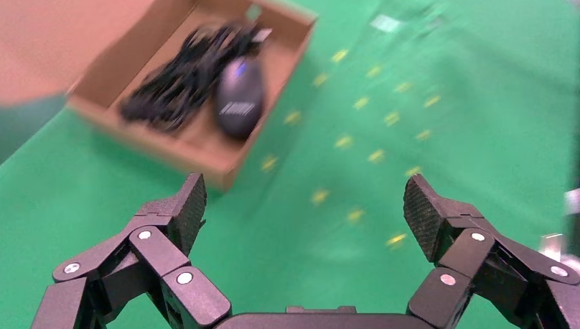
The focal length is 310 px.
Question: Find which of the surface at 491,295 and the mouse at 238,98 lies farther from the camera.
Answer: the mouse at 238,98

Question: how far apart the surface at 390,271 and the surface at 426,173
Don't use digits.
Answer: twelve centimetres

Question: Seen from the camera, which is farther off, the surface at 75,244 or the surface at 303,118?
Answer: the surface at 303,118

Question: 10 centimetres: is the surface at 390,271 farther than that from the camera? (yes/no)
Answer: yes

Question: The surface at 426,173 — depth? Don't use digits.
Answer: thirty-six centimetres

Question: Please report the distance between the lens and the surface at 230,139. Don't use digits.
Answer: thirty-five centimetres

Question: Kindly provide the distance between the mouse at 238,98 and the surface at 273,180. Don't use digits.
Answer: nine centimetres

